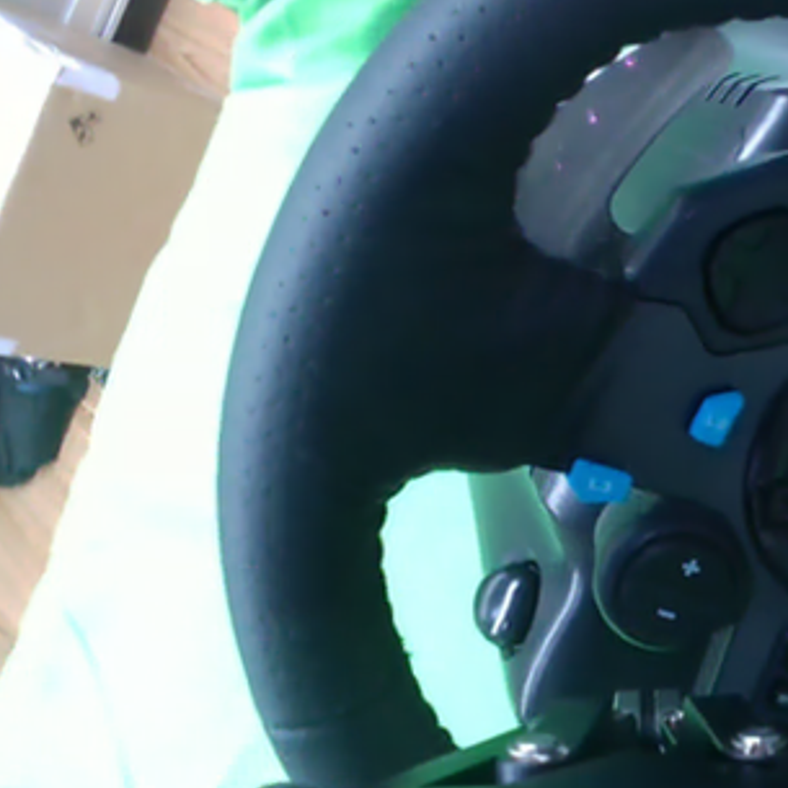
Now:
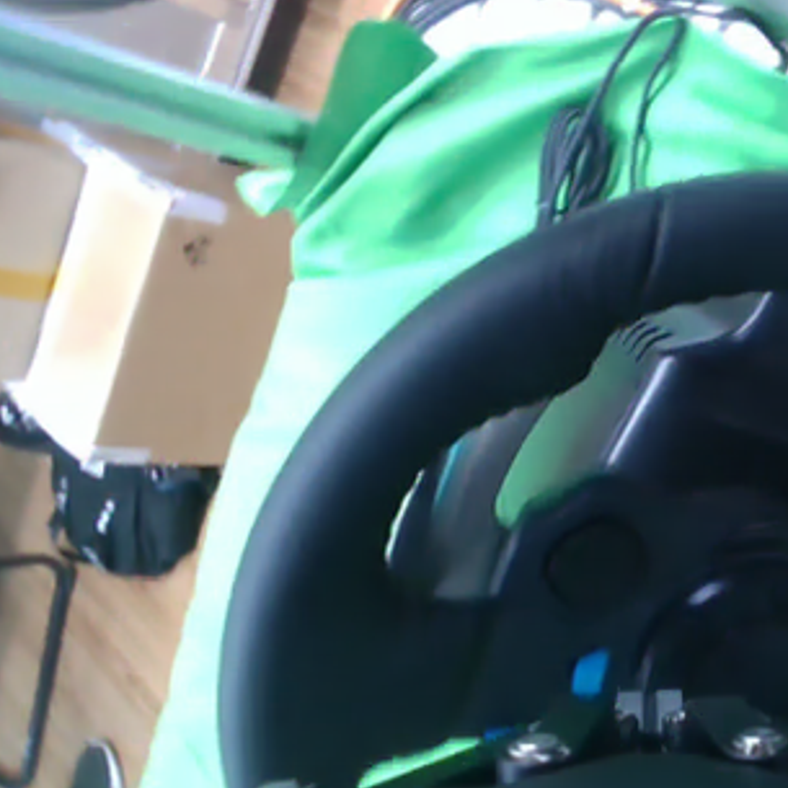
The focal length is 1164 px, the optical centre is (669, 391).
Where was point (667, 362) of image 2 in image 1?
[782, 103]
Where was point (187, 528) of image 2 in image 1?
[49, 436]
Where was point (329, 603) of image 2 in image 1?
[388, 301]
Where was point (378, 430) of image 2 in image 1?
[486, 45]
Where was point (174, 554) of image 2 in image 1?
[33, 463]
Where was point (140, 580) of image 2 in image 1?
out of view
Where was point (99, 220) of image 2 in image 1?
out of view
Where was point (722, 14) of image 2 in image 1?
out of view
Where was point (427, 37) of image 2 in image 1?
out of view
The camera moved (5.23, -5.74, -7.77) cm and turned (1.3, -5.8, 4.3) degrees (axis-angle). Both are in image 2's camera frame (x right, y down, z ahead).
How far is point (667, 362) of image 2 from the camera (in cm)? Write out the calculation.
Match in image 1: (782, 103)
Lens distortion: small
Without the rotation = (782, 103) rotated by (-1.3, 5.8, -4.3) degrees = (880, 115)
Parallax in y = 115 - 362 = -247 px
Pixels from centre = 115 - 391 = -276 px
Depth = (focal length · move down - pixels from centre · move ahead) / parallax = (1164 · (-5.74) - (-276) · (-7.77)) / (-247) = (-6681.36 - 2144.52) / (-247) = -8825.88 / (-247) = 35.7 cm
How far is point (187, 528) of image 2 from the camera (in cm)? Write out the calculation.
Match in image 1: (49, 436)
Lens distortion: small
Without the rotation = (49, 436) rotated by (-1.3, 5.8, -4.3) degrees = (198, 500)
Parallax in y = 500 - 528 = -28 px
Pixels from centre = 500 - 391 = 109 px
Depth = (focal length · move down - pixels from centre · move ahead) / parallax = (1164 · (-5.74) - 109 · (-7.77)) / (-28) = (-6681.36 - (-846.93)) / (-28) = -5834.43 / (-28) = 208.4 cm
